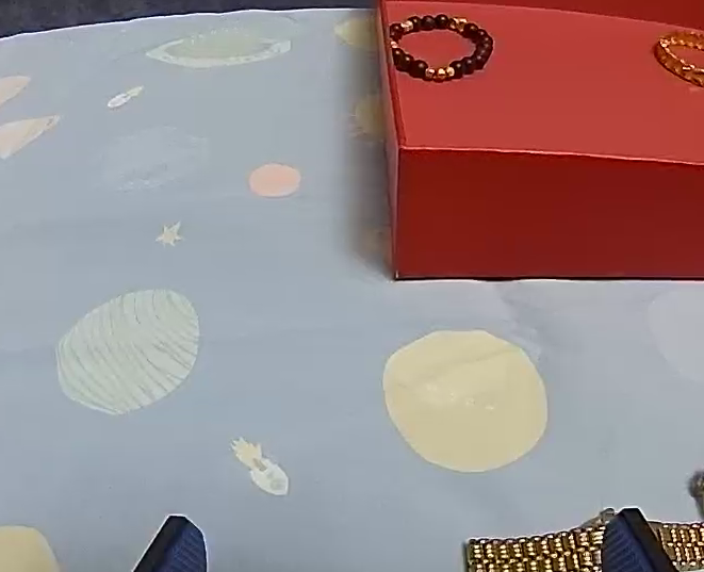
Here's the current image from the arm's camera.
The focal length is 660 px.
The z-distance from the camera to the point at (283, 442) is 16.9 cm.
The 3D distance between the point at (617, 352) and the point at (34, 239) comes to 20.8 cm.
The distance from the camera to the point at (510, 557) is 14.4 cm.
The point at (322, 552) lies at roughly 14.7 cm from the camera.
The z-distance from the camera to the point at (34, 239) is 23.0 cm.
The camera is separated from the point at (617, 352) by 18.7 cm.
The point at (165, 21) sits 36.5 cm from the camera.
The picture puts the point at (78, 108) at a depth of 29.6 cm.
